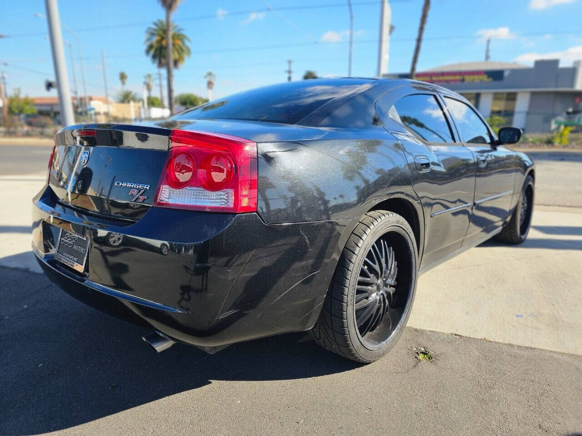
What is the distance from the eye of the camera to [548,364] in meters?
2.35

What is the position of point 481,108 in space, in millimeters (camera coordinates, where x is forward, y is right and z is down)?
(35156, 16116, -9239)

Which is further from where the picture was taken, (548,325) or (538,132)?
(538,132)

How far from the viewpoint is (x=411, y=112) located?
9.35ft

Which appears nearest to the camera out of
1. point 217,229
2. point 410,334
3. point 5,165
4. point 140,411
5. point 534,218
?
point 217,229

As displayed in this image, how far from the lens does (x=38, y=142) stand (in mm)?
27922

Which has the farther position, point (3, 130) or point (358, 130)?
point (3, 130)

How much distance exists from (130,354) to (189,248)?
46.4 inches

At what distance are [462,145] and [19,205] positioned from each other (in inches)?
247

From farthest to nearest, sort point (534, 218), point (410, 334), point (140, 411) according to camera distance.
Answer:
point (534, 218) > point (410, 334) > point (140, 411)

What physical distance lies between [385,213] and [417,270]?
1.95ft

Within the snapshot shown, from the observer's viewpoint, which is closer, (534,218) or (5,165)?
(534,218)

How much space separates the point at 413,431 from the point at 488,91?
37.7m

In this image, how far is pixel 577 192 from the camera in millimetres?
8422

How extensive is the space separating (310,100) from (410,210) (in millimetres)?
891

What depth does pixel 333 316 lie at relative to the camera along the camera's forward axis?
6.70ft

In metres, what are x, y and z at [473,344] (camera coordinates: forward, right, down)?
(2.57, 1.13, 0.78)

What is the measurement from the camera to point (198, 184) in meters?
1.68

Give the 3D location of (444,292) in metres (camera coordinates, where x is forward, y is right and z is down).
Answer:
(3.32, 1.23, 0.60)

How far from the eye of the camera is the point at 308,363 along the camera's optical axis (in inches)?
92.3

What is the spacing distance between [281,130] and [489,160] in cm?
224

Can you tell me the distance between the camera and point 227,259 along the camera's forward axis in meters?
1.63

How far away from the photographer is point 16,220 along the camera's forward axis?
544cm
